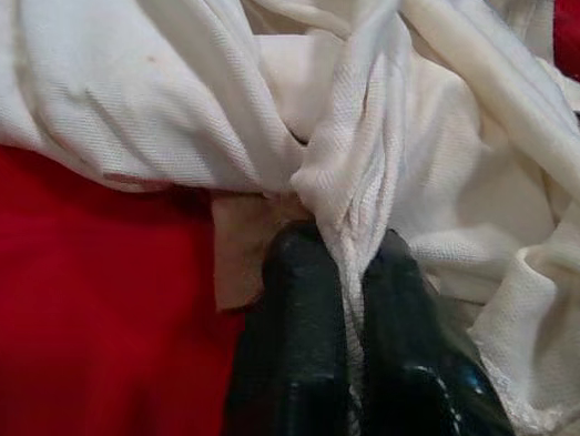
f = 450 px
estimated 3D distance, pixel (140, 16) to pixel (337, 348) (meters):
0.09
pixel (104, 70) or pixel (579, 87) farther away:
pixel (579, 87)
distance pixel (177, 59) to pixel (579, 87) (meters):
0.13
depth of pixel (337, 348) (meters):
0.06
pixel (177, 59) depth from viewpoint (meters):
0.10
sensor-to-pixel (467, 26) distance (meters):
0.11
